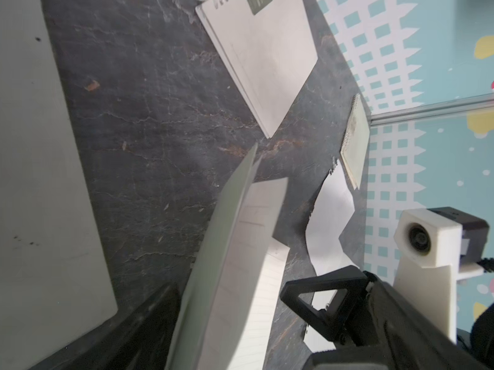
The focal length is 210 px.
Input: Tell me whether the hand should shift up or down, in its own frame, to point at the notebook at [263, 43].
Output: Up.
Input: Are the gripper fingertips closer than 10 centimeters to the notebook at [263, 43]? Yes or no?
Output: No.
